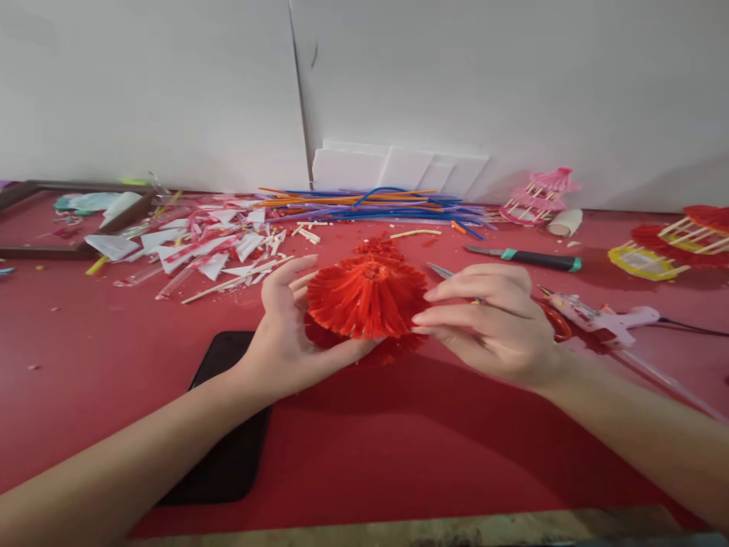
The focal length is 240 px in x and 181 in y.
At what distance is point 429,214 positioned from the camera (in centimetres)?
46.3

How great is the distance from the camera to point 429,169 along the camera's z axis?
0.44 m

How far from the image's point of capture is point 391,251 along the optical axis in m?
0.39

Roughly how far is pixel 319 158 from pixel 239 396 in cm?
45.2

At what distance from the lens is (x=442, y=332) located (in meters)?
0.17

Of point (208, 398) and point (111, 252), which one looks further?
point (111, 252)

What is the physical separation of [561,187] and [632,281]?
23.9 cm

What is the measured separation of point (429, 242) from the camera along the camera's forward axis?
1.377 ft

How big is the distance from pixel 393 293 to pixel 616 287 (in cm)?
43.6

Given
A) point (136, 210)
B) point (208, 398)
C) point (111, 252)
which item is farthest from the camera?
point (136, 210)

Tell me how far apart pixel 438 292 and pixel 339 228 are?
1.011 feet

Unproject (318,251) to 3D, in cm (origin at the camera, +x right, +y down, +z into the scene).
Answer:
(-7.2, -4.7, 38.2)

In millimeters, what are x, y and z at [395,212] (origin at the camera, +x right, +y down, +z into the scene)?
(60, -155, 459)

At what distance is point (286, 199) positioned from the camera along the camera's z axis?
1.406ft

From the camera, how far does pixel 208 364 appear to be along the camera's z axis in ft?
0.78

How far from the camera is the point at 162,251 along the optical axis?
1.111 ft

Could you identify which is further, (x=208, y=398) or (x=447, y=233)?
(x=447, y=233)

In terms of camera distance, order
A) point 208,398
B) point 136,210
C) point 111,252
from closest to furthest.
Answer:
point 208,398 → point 111,252 → point 136,210

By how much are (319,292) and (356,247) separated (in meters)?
0.22

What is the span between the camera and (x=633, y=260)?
1.357 feet

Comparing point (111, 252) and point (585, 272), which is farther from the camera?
point (585, 272)

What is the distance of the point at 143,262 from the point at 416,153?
47.3 cm

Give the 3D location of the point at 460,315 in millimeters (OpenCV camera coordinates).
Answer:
(60, 35, 151)
